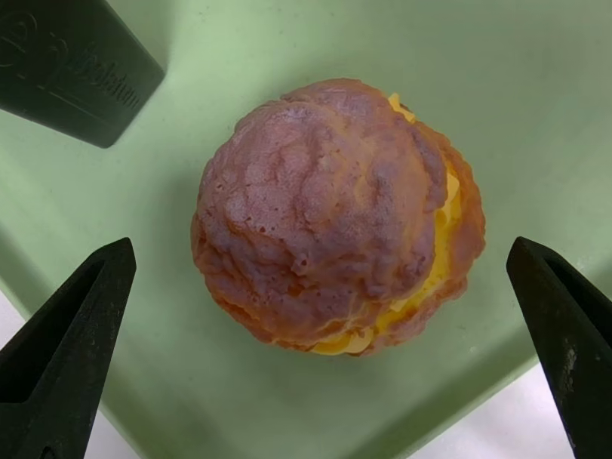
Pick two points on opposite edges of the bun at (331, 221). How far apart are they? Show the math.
Physical span: about 6.9 cm
Edge pixels: (230, 136), (436, 309)
Span in the image = sqrt((436 - 230)^2 + (309 - 136)^2) = 269 px
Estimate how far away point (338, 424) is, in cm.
16.9
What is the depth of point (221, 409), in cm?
17.1
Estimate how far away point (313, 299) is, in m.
0.111
